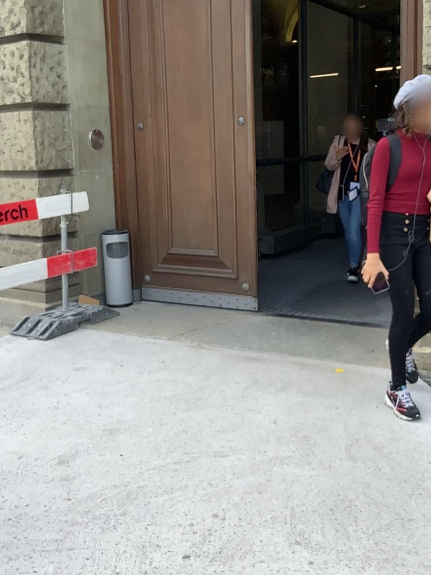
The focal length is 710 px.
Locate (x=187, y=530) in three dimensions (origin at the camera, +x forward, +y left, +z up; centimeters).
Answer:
(268, 10, -89)

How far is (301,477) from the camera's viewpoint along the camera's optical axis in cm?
302

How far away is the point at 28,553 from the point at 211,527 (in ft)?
2.16

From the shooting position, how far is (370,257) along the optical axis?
11.2ft

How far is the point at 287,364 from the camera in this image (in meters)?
4.32

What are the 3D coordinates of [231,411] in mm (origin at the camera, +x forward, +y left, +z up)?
(3705, -81, -631)

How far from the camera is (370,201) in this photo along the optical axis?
3.45m

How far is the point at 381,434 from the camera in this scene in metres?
3.38

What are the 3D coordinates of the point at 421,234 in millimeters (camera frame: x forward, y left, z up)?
(3475, -999, 259)

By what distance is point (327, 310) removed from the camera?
5006mm

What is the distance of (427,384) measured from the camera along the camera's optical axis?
3.91 meters

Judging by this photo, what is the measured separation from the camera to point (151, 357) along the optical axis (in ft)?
14.9

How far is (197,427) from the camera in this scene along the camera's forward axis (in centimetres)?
353

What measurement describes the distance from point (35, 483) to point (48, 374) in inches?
51.3
